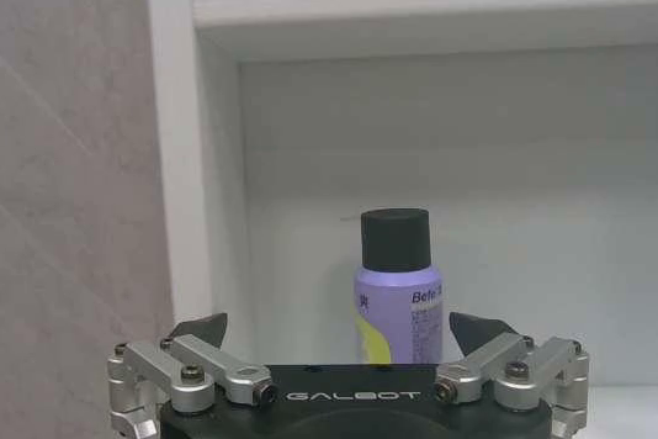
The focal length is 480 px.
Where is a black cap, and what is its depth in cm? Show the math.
Location: (397, 236)
Edge pixels: (362, 240), (429, 240)
Span in pixels = 429 - 362 = 67 px
True span ≈ 3.2 cm
Depth = focal length × true span / span in pixels = 480 × 3.2 / 67 = 22.9 cm
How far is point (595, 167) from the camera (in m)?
0.277
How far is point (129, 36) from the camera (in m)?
0.286
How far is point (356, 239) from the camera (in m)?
0.290
